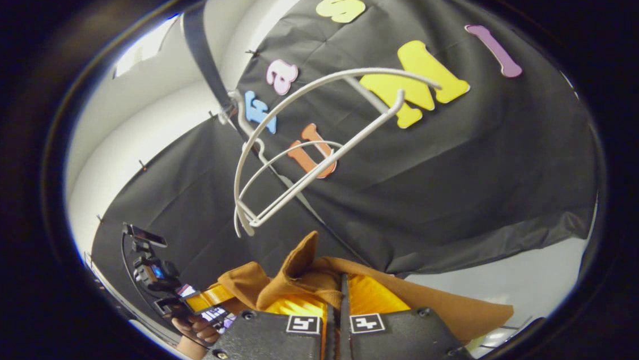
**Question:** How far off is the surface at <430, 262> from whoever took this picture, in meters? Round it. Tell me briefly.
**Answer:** That's 0.86 m.

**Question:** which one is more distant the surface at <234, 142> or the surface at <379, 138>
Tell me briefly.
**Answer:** The more distant is the surface at <234, 142>.

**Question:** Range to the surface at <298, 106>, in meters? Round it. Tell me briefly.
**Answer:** I'd estimate 0.88 m.

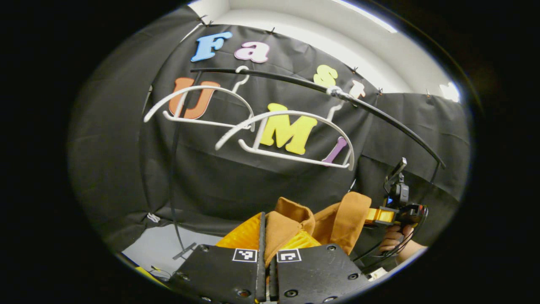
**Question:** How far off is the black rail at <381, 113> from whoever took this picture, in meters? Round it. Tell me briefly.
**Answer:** That's 0.21 m.

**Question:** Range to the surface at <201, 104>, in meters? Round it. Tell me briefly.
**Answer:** I'd estimate 0.67 m.

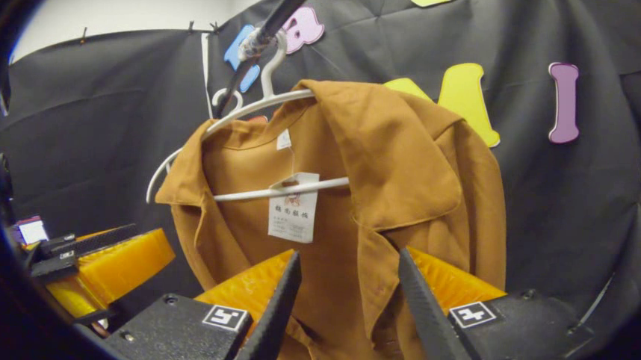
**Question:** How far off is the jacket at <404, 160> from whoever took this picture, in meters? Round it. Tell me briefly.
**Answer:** That's 0.17 m.

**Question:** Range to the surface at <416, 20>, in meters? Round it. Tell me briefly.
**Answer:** I'd estimate 0.59 m.

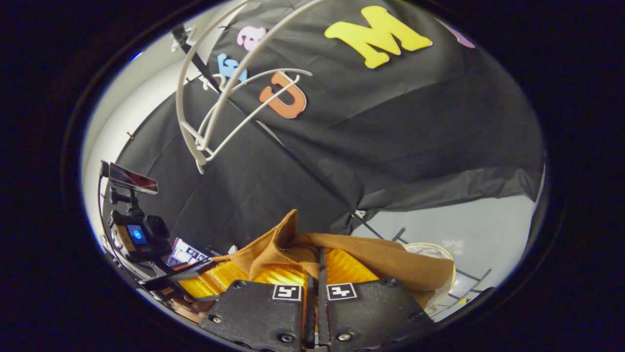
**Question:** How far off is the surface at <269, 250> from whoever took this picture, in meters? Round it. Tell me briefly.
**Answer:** That's 0.11 m.

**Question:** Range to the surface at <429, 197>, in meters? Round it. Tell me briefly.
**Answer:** I'd estimate 0.81 m.

